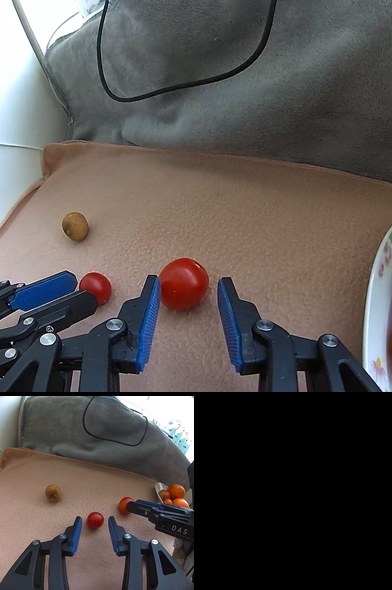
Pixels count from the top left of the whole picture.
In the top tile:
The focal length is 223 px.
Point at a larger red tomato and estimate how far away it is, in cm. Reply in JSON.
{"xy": [183, 283], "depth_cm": 12.3}
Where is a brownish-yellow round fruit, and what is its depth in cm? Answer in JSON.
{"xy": [75, 225], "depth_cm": 19.4}
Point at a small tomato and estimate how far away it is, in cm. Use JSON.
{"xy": [95, 286], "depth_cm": 14.7}
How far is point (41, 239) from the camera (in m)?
0.227
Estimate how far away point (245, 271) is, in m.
0.141
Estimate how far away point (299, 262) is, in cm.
13.2
